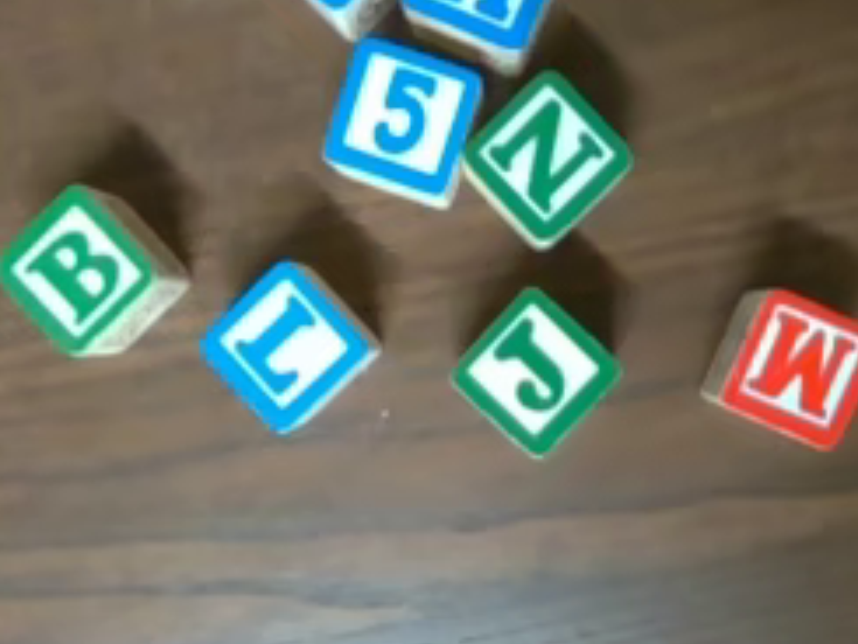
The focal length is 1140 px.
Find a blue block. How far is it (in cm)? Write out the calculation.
Location: (404, 113)
Endpoints: (383, 186), (427, 56)
Size in the image = √((427 − 383)² + (186 − 56)²) = 137 px
True size ≈ 3.1 cm
Depth = focal length × true size ÷ size in the image = 1140 × 3.1 ÷ 137 = 25.8 cm
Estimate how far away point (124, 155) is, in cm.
29.6
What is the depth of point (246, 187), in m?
0.296
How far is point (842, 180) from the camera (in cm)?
29.1
